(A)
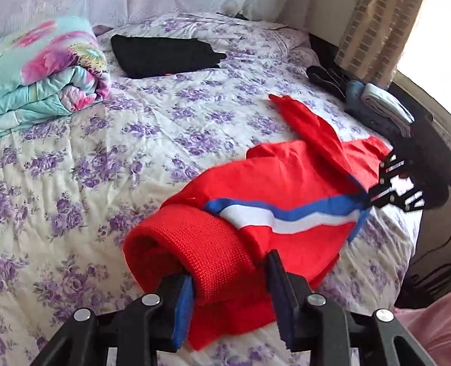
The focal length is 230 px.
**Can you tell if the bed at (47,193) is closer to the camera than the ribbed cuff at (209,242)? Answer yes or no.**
no

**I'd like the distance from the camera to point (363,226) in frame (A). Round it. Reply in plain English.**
Roughly 31cm from the viewpoint.

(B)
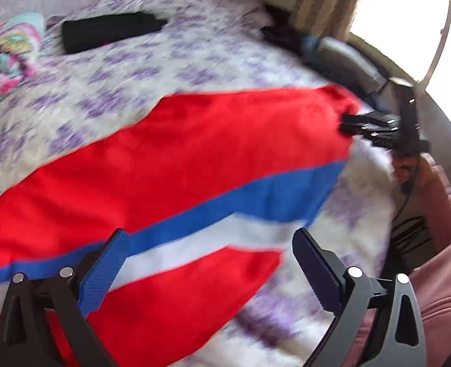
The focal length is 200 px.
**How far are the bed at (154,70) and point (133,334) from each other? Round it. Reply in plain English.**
34cm

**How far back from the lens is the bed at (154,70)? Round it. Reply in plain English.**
27cm from the camera.

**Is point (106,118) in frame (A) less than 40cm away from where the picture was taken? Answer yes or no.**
yes

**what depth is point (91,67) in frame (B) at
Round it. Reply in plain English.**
It's 24cm away.

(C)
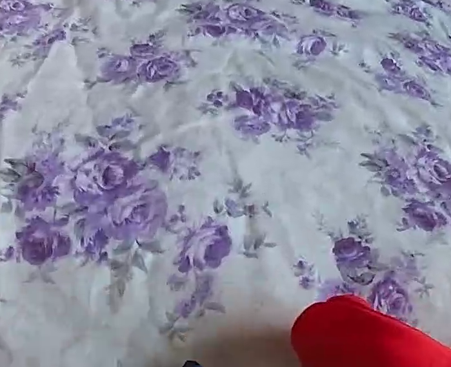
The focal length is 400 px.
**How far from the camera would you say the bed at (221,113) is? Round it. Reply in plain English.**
Around 18cm.

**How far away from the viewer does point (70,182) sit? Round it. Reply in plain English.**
Somewhere near 15cm.

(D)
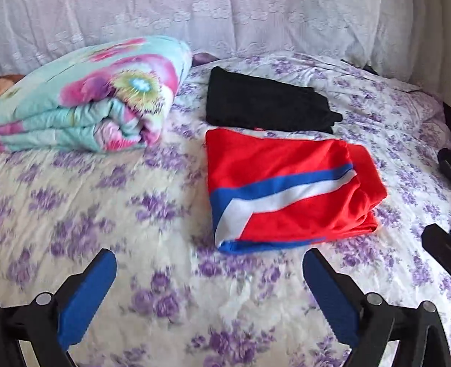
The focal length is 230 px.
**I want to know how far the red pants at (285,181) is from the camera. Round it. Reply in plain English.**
Around 26cm.

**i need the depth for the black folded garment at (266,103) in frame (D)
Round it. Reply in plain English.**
The black folded garment at (266,103) in frame (D) sits about 45cm away.

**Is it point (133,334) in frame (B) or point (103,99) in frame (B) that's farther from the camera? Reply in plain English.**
Probably point (103,99) in frame (B).

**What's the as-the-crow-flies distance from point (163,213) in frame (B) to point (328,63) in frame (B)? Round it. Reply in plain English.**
Looks like 63cm.

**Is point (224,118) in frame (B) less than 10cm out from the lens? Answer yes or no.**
no

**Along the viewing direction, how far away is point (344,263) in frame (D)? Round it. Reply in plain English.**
22cm, roughly.

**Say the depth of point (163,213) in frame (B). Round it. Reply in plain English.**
About 13cm.

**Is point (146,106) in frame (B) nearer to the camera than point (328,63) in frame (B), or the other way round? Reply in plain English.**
It's point (146,106) in frame (B).

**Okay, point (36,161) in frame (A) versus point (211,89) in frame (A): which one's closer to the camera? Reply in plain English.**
Point (36,161) in frame (A) is in front.

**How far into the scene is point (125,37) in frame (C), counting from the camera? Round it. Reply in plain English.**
I'd estimate 22cm.

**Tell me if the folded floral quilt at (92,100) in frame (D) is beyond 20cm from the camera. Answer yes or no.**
yes

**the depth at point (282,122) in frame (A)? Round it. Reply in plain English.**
Close to 47cm.

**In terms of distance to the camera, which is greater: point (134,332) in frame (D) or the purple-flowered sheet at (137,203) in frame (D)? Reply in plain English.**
It would be the purple-flowered sheet at (137,203) in frame (D).

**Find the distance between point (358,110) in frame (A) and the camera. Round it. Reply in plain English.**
The depth is 64cm.

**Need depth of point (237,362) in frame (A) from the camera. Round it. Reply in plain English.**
It's roughly 15cm from the lens.

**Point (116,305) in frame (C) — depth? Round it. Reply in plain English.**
The depth is 12cm.

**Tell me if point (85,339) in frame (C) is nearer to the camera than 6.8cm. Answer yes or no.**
no

